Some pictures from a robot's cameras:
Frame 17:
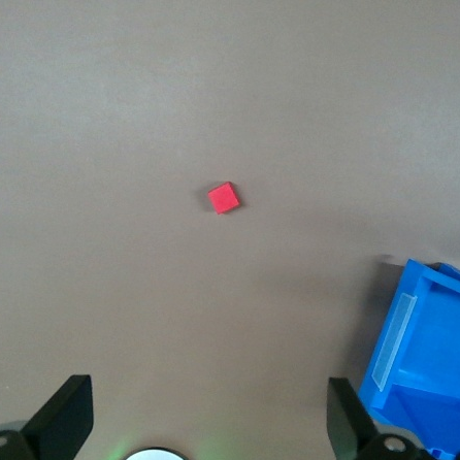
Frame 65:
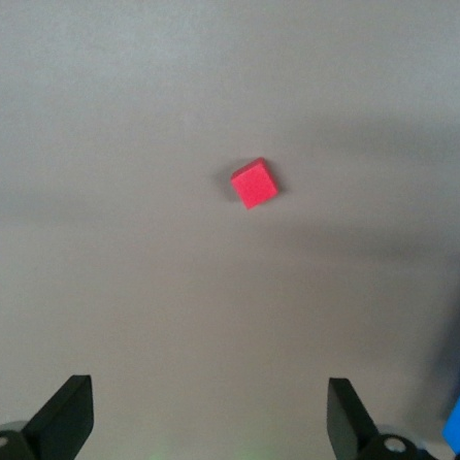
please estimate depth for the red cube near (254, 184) Maybe 39.3 cm.
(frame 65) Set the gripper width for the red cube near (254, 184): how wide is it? My estimate is 4.1 cm.
